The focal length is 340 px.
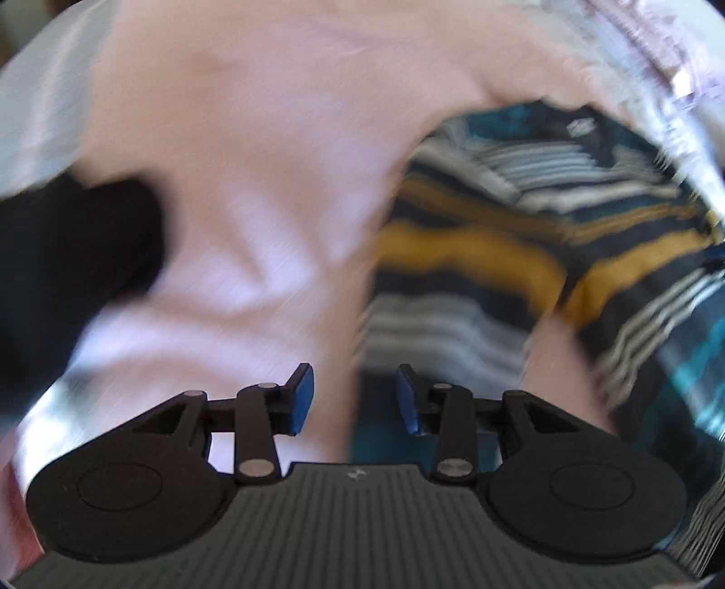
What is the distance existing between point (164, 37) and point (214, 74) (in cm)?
16.5

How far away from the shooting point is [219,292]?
0.711 feet

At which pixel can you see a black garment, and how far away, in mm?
(68, 253), 161 mm

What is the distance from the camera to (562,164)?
29.1 cm

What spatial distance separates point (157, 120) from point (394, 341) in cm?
30.3

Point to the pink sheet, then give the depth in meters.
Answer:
[254,135], 0.264 meters

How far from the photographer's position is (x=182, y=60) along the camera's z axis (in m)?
0.296

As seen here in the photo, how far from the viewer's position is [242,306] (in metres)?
0.216

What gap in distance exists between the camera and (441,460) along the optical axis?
64 mm

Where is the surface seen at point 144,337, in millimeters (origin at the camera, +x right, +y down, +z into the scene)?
(-144, 27, 197)

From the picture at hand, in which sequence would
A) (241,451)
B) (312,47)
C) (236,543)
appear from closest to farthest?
(236,543) < (241,451) < (312,47)

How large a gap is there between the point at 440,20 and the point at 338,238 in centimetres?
46.2

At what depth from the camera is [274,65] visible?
0.998ft

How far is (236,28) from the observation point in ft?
1.079

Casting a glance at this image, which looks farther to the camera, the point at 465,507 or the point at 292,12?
the point at 292,12

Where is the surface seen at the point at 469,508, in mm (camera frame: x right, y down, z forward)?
(20, 37, 50)

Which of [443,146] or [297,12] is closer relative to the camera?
[443,146]

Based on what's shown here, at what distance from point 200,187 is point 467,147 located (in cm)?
23.4

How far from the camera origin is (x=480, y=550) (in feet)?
0.130
